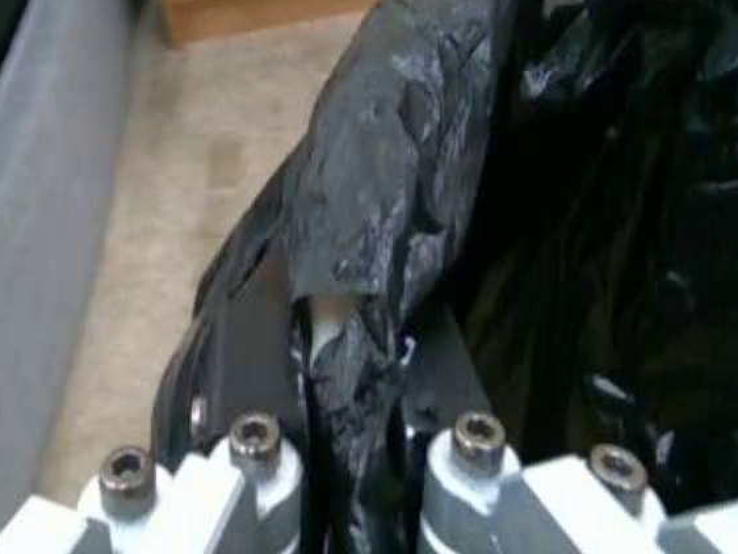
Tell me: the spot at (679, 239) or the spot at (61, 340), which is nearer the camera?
The spot at (679, 239)
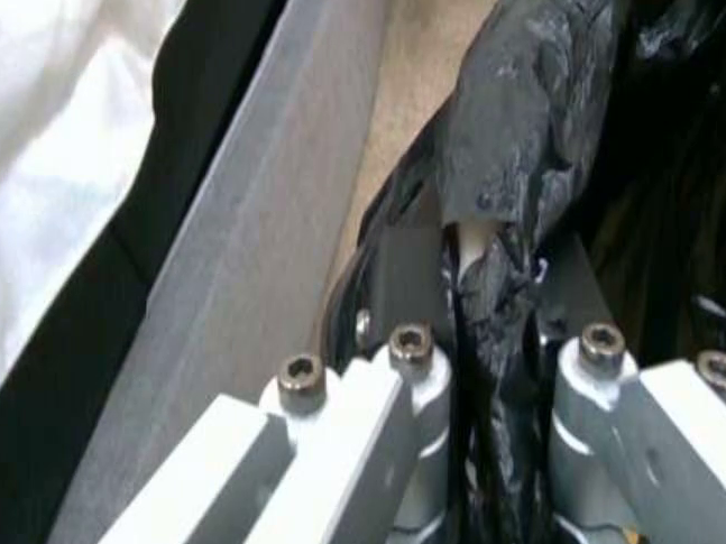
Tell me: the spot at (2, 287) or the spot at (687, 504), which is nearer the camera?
The spot at (687, 504)
